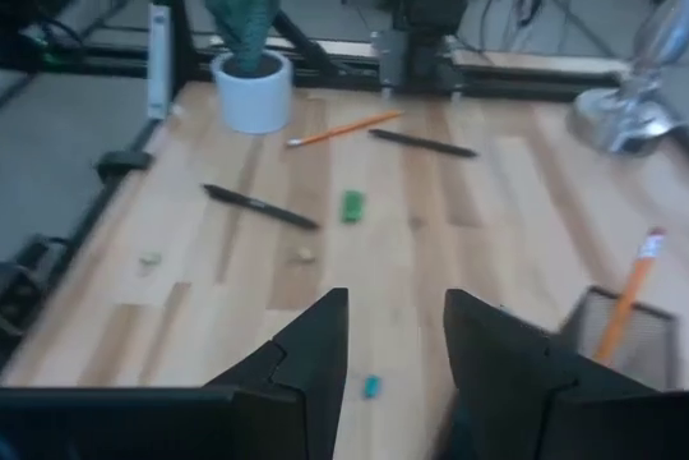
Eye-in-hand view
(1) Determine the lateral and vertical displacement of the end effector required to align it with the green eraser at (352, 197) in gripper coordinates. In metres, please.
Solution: left by 0.02, down by 0.07
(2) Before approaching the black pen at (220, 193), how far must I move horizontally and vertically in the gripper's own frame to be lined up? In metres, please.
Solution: left by 0.16, down by 0.06
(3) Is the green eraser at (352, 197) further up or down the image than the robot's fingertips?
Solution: Up.
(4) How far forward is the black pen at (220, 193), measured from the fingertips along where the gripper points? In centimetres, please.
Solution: 34
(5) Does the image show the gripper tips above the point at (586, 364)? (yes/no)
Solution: Yes.
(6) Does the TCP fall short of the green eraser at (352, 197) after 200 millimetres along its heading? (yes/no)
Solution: Yes.
